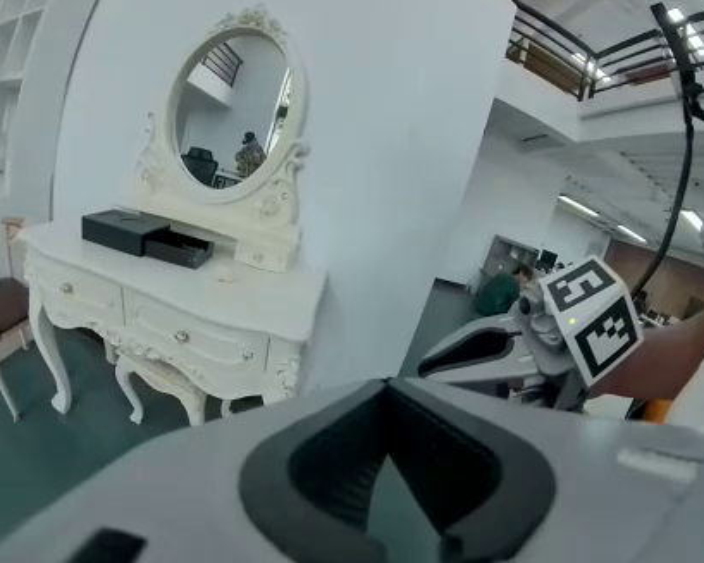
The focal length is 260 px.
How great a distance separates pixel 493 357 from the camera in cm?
20.5

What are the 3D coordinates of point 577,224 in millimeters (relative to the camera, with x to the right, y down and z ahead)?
(4331, -1033, 3870)

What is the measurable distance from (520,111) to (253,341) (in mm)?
3713

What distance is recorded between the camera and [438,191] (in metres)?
1.000

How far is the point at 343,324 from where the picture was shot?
46.03 inches

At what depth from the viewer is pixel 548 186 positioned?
355.3 cm

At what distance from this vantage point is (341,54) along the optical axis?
791 mm

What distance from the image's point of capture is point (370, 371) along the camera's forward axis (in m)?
1.272

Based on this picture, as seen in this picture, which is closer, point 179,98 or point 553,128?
point 179,98

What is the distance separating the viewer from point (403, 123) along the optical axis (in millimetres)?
898

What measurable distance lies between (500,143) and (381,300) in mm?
3773

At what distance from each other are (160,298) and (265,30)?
103.0 centimetres

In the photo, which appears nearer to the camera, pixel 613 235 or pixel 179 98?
pixel 179 98

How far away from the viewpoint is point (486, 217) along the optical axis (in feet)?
12.023

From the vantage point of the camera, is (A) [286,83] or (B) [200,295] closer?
(B) [200,295]

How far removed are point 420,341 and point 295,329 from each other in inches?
72.52

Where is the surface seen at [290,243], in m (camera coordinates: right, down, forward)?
(-0.232, -0.139, 0.954)

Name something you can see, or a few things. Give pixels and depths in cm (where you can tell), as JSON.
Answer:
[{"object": "box", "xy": [145, 229], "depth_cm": 70.9}, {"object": "oval mirror", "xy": [233, 121]}]
